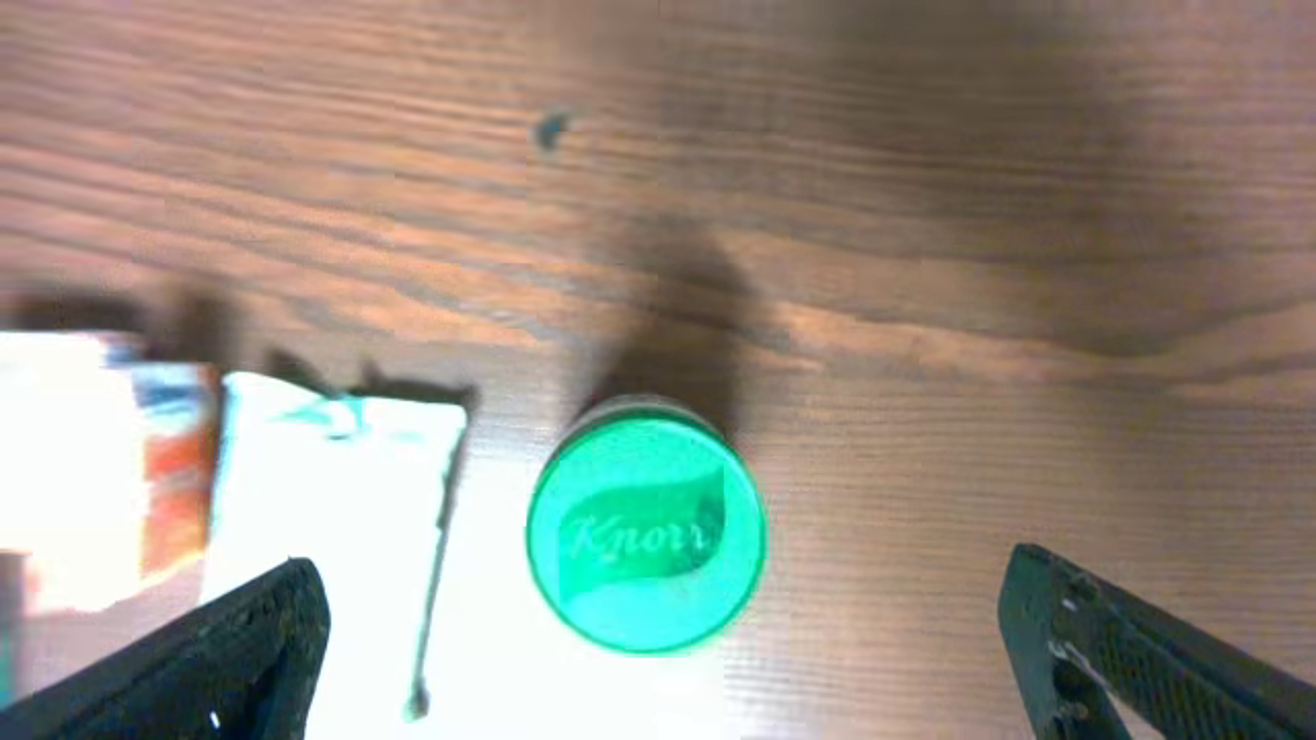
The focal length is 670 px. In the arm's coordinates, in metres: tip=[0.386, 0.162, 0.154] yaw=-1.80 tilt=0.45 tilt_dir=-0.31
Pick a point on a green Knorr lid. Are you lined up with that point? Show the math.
Green Knorr lid: at (646, 531)
Where the gripper would land: (641, 504)
Error right in the image ≈ 0.002 m
Error up in the image ≈ -0.008 m
Image right, in the arm's axes = (cos(yaw), sin(yaw)) = (cos(-1.80), sin(-1.80)) = (-0.227, -0.974)
Image up, in the arm's axes = (-sin(yaw), cos(yaw)) = (0.974, -0.227)
Move = error right × image right + error up × image up = 0.002 × (-0.227, -0.974) + (-0.008) × (0.974, -0.227) = (-0.008, 0.000) m
Target = tip + move = (0.386, 0.162) + (-0.008, 0.000) = (0.378, 0.162) m
Length of the move = √((-0.008)² + 0.000²) = 0.008 m
Lined up (within 0.02 m)? 0.008 < 0.02, so yes
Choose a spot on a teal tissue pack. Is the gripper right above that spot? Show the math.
Teal tissue pack: at (340, 535)
Where the gripper would land: (641, 504)
Error right in the image ≈ -0.105 m
Error up in the image ≈ -0.024 m
Image right, in the arm's axes = (cos(yaw), sin(yaw)) = (cos(-1.80), sin(-1.80)) = (-0.227, -0.974)
Image up, in the arm's axes = (-sin(yaw), cos(yaw)) = (0.974, -0.227)
Move = error right × image right + error up × image up = -0.105 × (-0.227, -0.974) + (-0.024) × (0.974, -0.227) = (0.000, 0.108) m
Target = tip + move = (0.386, 0.162) + (0.000, 0.108) = (0.386, 0.270) m
Length of the move = √(0.000² + 0.108²) = 0.108 m
Lined up (within 0.02 m)? 0.108 ≥ 0.02, so no
